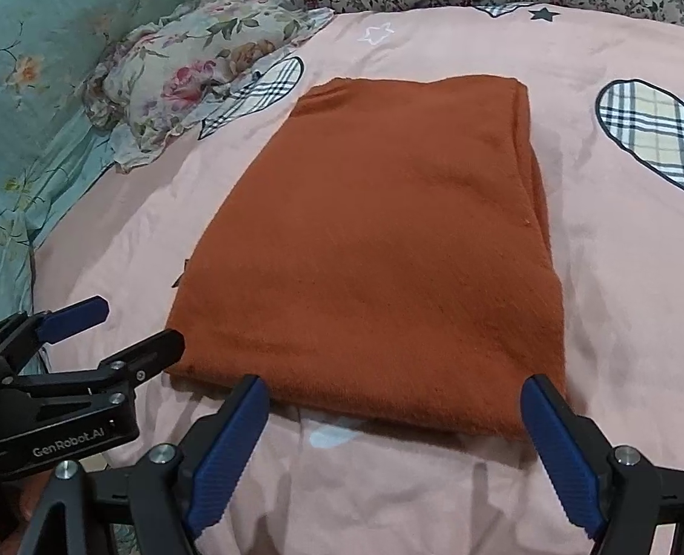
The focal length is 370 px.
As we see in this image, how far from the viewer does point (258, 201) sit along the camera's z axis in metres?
0.239

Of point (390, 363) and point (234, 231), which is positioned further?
point (234, 231)

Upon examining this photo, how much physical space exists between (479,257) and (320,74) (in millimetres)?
396

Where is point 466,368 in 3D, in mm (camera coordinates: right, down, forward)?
(52, 39, 148)

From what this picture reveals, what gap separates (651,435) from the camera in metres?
0.112

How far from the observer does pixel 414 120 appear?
24.9 centimetres

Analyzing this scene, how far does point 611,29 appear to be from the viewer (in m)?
0.288

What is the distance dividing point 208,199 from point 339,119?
155mm

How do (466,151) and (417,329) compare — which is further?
(466,151)

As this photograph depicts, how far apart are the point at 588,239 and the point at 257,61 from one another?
578 millimetres

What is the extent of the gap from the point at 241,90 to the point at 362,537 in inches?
23.34

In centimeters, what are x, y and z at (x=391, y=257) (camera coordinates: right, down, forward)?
(2.5, -1.0, 18.6)

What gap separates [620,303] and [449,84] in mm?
219

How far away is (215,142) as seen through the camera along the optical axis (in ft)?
1.449

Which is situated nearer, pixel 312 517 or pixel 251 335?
pixel 312 517

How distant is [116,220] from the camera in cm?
40.9

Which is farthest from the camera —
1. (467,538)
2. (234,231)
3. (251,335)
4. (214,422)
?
(234,231)

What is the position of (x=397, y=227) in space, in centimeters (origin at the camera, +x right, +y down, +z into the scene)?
(2.9, -2.7, 19.4)

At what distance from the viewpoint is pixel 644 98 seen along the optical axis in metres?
0.236

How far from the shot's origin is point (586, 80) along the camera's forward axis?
27.4cm

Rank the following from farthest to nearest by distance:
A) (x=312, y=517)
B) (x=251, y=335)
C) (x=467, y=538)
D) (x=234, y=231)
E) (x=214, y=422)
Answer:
(x=234, y=231)
(x=251, y=335)
(x=312, y=517)
(x=467, y=538)
(x=214, y=422)

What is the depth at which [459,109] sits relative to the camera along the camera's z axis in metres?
0.238

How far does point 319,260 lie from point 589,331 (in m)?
0.146
